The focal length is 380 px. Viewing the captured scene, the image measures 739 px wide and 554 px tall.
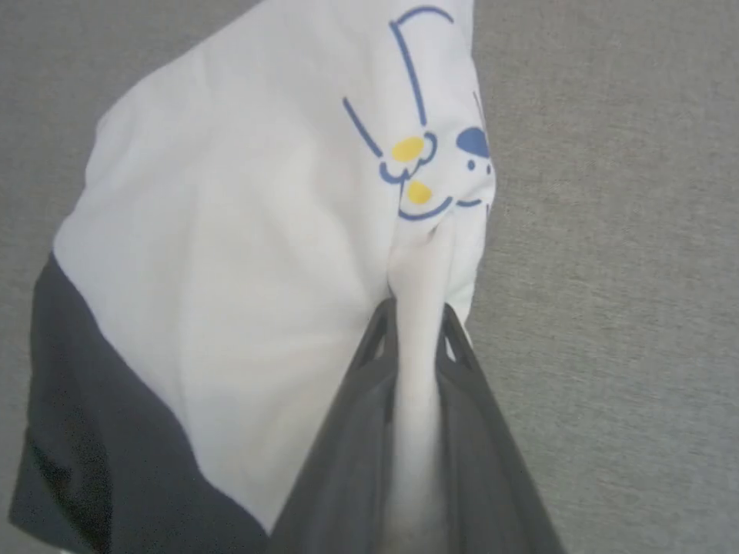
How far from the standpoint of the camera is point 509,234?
5.94 inches

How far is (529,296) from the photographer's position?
0.14 meters

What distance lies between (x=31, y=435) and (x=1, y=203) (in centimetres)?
10.3

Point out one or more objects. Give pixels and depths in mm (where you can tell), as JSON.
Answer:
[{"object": "printed graphic", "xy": [419, 165]}, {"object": "garment", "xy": [254, 255], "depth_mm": 142}]

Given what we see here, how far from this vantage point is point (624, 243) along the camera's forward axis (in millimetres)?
146

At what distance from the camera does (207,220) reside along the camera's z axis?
0.490 feet

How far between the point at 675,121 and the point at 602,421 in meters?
0.14

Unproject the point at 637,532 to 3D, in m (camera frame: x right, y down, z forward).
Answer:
(0.097, 0.093, 0.126)

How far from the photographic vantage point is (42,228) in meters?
0.17

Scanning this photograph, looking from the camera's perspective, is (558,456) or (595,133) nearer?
(558,456)

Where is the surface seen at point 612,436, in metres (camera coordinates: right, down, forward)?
(0.090, 0.060, 0.133)

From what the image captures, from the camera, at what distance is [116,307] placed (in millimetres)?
158

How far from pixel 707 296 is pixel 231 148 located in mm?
198

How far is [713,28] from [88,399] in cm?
33.2

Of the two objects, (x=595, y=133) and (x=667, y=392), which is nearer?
(x=667, y=392)

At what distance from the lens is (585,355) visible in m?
0.14

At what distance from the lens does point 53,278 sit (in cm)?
16.5

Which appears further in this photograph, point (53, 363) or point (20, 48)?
point (20, 48)
